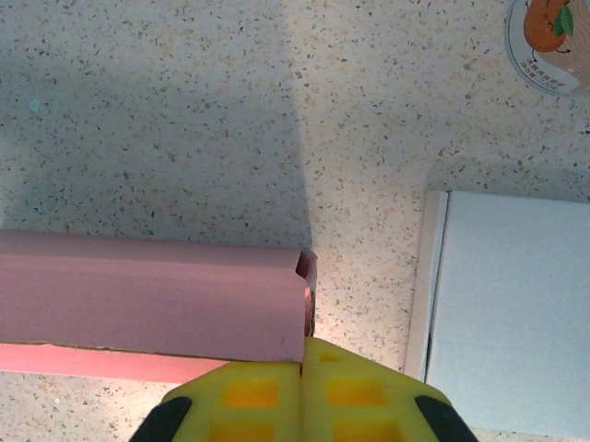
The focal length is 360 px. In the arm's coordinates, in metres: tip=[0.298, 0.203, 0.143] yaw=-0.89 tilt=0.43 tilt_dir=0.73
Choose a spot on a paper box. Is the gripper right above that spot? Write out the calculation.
Paper box: at (105, 308)
Spot straight below the gripper: (305, 273)
Offset right in the picture ≈ -0.046 m
Offset up in the picture ≈ 0.015 m (measured in the arm's xy plane; from this camera angle, the point appears below the landing spot)
Picture right, in the arm's axes = (cos(yaw), sin(yaw)) = (cos(-0.89), sin(-0.89)) = (0.629, -0.777)
Picture up, in the arm's axes = (-sin(yaw), cos(yaw)) = (0.777, 0.629)
Move = offset right × picture right + offset up × picture up = -0.046 × (0.629, -0.777) + 0.015 × (0.777, 0.629) = (-0.017, 0.045) m
New position = tip + move = (0.298, 0.203) + (-0.017, 0.045) = (0.281, 0.248) m
Distance to move = √((-0.017)² + 0.045²) = 0.048 m
Lined up (within 0.02 m)? 0.048 ≥ 0.02, so no
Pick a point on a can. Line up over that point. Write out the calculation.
Can: at (548, 31)
Spot straight below the gripper: (305, 273)
Offset right in the picture ≈ 0.124 m
Offset up in the picture ≈ 0.128 m
Picture right, in the arm's axes = (cos(yaw), sin(yaw)) = (cos(-0.89), sin(-0.89)) = (0.629, -0.777)
Picture up, in the arm's axes = (-sin(yaw), cos(yaw)) = (0.777, 0.629)
Move = offset right × picture right + offset up × picture up = 0.124 × (0.629, -0.777) + 0.128 × (0.777, 0.629) = (0.177, -0.016) m
New position = tip + move = (0.298, 0.203) + (0.177, -0.016) = (0.475, 0.187) m
Distance to move = √(0.177² + (-0.016)²) = 0.178 m
Lined up already (within 0.02 m)? 0.178 ≥ 0.02, so no
